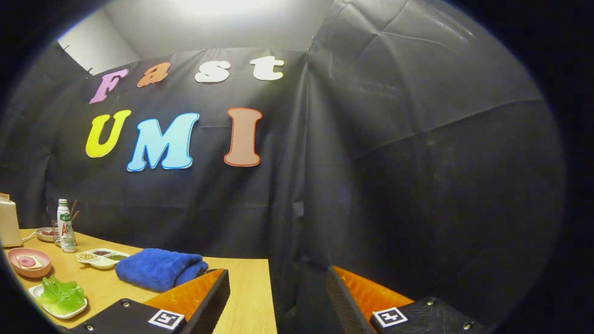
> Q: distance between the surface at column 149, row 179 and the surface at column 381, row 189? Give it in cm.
76.8
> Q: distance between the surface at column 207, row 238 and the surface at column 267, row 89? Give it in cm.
64.0
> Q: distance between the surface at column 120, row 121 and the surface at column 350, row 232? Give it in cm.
101.9
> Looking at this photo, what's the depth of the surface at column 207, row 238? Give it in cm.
56.4
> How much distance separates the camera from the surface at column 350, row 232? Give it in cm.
54.1
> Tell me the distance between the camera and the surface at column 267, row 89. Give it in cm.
67.8
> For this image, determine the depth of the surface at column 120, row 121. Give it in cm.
56.5
